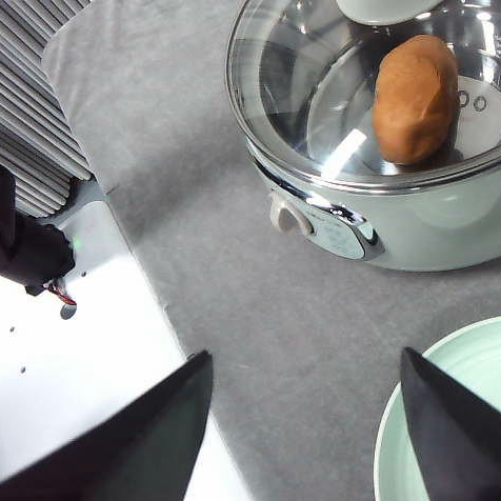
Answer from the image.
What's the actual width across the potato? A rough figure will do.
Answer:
about 6 cm
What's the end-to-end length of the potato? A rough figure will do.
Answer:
about 8 cm
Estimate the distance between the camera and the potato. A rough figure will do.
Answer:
about 31 cm
